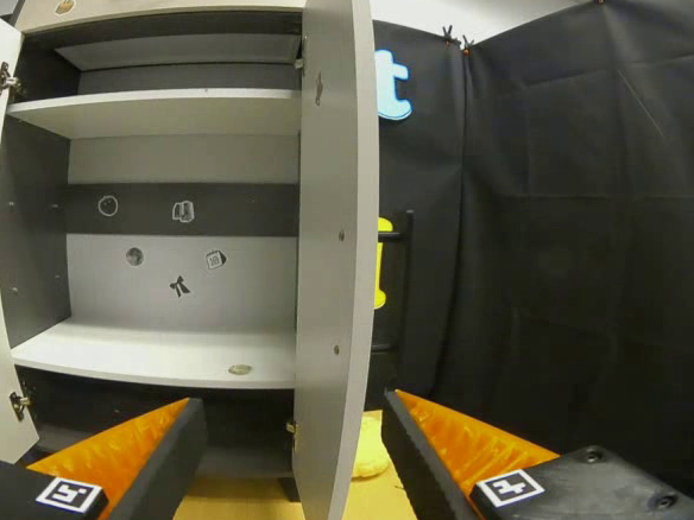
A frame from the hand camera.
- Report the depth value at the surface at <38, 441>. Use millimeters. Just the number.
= 442
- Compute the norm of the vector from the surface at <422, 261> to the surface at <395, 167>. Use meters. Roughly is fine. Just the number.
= 0.37
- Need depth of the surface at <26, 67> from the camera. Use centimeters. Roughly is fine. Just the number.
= 38
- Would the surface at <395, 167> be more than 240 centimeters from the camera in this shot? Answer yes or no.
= no
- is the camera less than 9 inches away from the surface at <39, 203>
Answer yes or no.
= no
